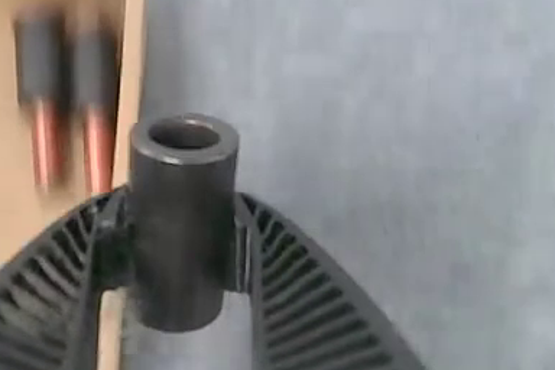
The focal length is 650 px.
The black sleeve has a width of 19 mm.
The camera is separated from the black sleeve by 112 mm.
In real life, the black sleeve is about 41 mm long.
